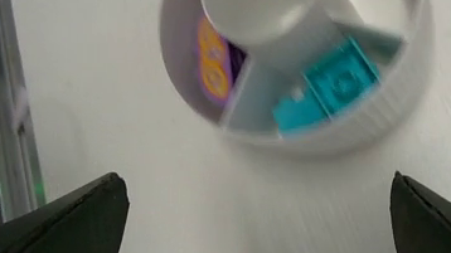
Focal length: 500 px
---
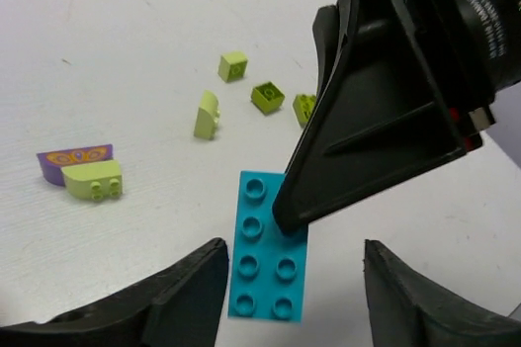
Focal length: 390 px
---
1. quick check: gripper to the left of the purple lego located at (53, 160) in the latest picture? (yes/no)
no
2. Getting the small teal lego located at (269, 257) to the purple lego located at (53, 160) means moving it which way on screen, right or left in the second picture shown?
left
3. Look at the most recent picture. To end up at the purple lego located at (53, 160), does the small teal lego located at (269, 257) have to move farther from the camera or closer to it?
farther
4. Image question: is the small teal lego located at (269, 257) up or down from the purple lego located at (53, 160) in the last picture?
down
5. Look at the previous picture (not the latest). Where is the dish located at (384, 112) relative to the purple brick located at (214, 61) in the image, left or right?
right
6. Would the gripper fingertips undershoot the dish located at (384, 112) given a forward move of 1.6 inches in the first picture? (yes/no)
yes
